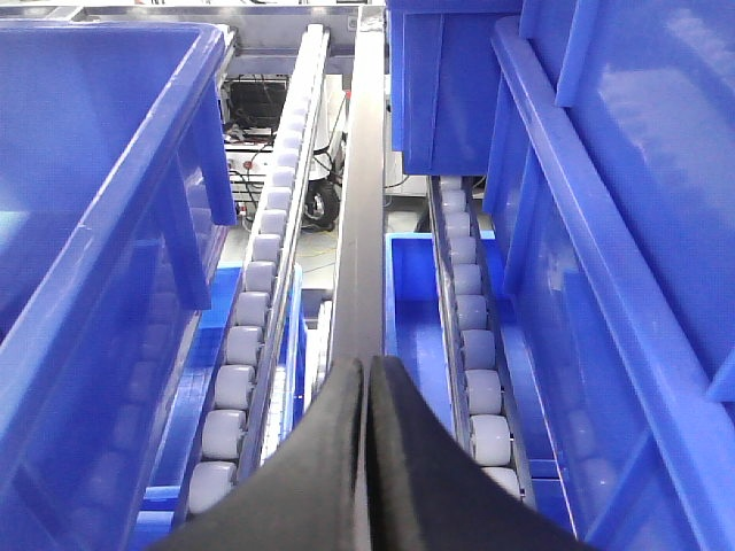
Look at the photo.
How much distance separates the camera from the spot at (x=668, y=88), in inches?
The depth is 8.6 in.
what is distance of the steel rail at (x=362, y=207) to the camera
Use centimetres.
The depth is 50.2 cm.
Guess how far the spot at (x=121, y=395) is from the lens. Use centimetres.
Roughly 29.5 cm from the viewpoint.
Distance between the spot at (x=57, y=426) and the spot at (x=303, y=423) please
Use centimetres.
It's about 18.8 cm.
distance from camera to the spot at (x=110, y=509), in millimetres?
Roughly 282 mm from the viewpoint.
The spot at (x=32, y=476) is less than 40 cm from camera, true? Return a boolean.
true
